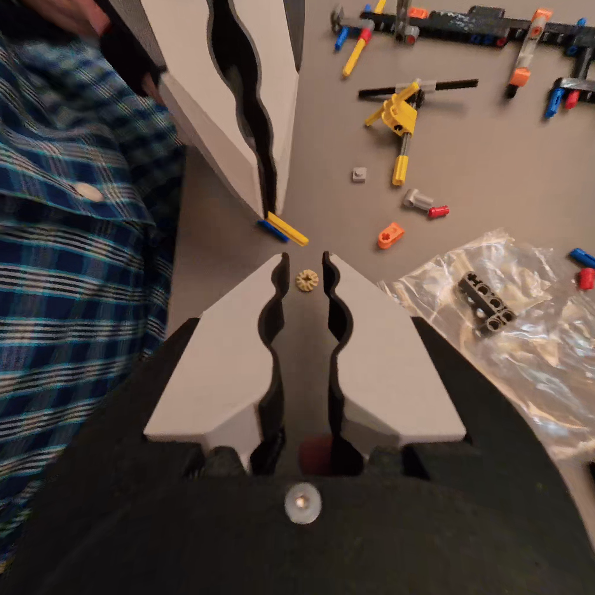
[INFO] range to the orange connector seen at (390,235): 172 mm.
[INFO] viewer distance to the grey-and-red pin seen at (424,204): 173 mm.
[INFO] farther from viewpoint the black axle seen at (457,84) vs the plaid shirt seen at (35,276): The black axle.
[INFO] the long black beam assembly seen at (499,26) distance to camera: 190 mm.
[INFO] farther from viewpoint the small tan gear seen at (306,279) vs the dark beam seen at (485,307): The small tan gear.
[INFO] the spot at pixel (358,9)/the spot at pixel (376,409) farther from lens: The spot at pixel (358,9).
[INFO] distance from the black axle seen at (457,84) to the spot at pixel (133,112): 260 mm.
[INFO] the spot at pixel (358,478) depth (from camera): 54 mm.
